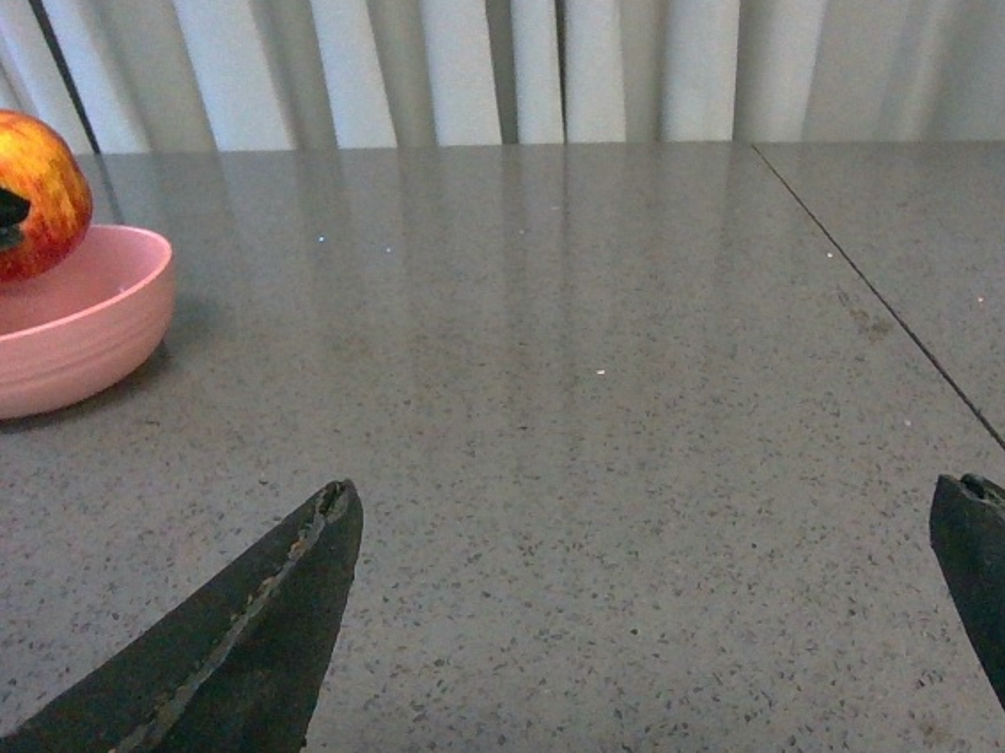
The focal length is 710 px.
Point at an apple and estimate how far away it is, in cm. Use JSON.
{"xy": [39, 195], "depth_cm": 31.6}
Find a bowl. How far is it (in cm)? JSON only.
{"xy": [80, 337], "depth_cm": 29.2}
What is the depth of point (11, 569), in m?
0.25
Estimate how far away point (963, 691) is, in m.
0.20
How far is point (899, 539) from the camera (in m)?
0.26
